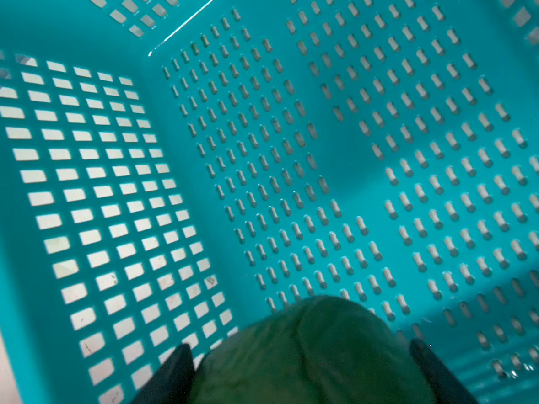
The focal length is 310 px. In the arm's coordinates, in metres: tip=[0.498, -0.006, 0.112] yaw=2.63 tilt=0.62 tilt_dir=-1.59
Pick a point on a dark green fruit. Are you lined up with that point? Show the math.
Dark green fruit: at (305, 368)
Going straight down, the gripper lands at: (291, 356)
Gap right in the picture ~ 0.012 m
Gap up in the picture ~ 0.009 m (measured parallel to the ground, though from here the point appears below the landing spot)
Picture right, in the arm's axes = (cos(yaw), sin(yaw)) = (cos(2.63), sin(2.63)) = (-0.872, 0.490)
Picture up, in the arm's axes = (-sin(yaw), cos(yaw)) = (-0.490, -0.872)
Move = gap right * picture right + gap up * picture up = 0.012 * (-0.872, 0.490) + 0.009 * (-0.490, -0.872) = (-0.015, -0.002) m
Target = tip + move = (0.498, -0.006) + (-0.015, -0.002) = (0.483, -0.008) m
Distance to move = sqrt((-0.015)**2 + (-0.002)**2) = 0.015 m
Lined up (within 0.02 m)? 0.015 < 0.02, so yes
